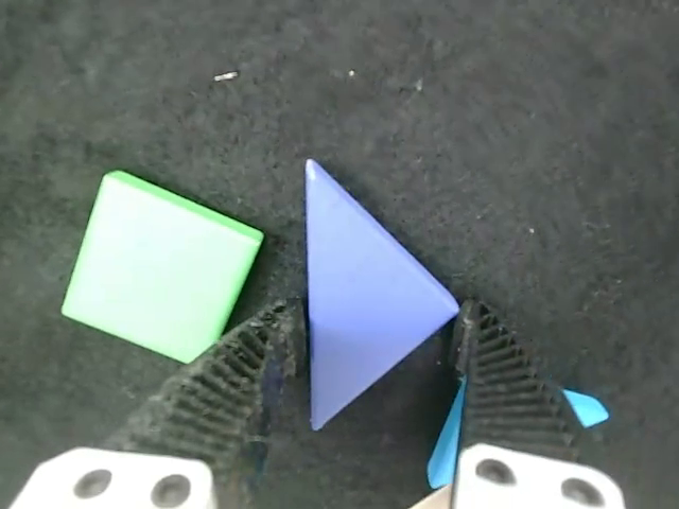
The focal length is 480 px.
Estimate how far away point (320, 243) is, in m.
0.109
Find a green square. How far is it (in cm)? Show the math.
Pixel: (160, 266)
Endpoints: (83, 239), (236, 300)
Size in the image = √((236 - 83)² + (300 - 239)²) = 165 px
Physical size ≈ 3.5 cm
Distance from the camera = focal length × physical size / size in the image = 480 × 3.5 / 165 = 10.2 cm
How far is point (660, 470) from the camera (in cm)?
13.7
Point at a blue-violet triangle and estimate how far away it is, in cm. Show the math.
Pixel: (361, 298)
Endpoints: (307, 294), (446, 290)
Size in the image = √((446 - 307)² + (294 - 290)²) = 139 px
Physical size ≈ 3.3 cm
Distance from the camera = focal length × physical size / size in the image = 480 × 3.3 / 139 = 11.4 cm
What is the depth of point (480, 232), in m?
0.114
